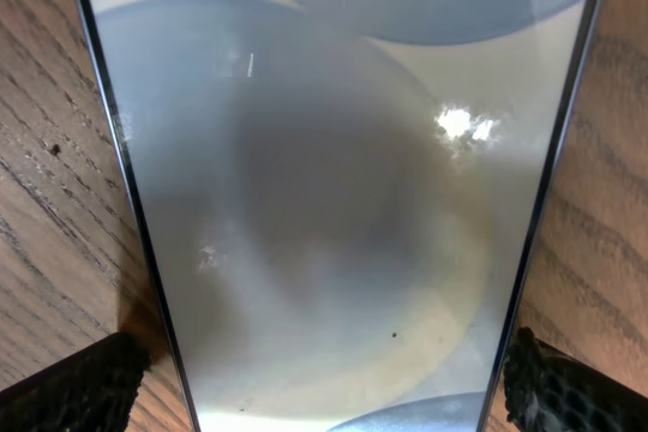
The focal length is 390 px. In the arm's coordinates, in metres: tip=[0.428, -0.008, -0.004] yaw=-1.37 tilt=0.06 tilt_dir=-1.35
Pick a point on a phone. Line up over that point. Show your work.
Phone: pixel (340, 127)
Where the gripper would land: (324, 348)
Gap right in the picture ≈ 0.003 m
Gap up in the picture ≈ 0.055 m
Picture right, in the arm's axes = (cos(yaw), sin(yaw)) = (cos(-1.37), sin(-1.37)) = (0.199, -0.980)
Picture up, in the arm's axes = (-sin(yaw), cos(yaw)) = (0.980, 0.199)
Move = gap right × picture right + gap up × picture up = 0.003 × (0.199, -0.980) + 0.055 × (0.980, 0.199) = (0.054, 0.008) m
Goal = tip + move = (0.428, -0.008) + (0.054, 0.008) = (0.482, 0.000) m
Length of the move = √(0.054² + 0.008²) = 0.055 m
Already lined up (within 0.02 m)? 0.055 ≥ 0.02, so no
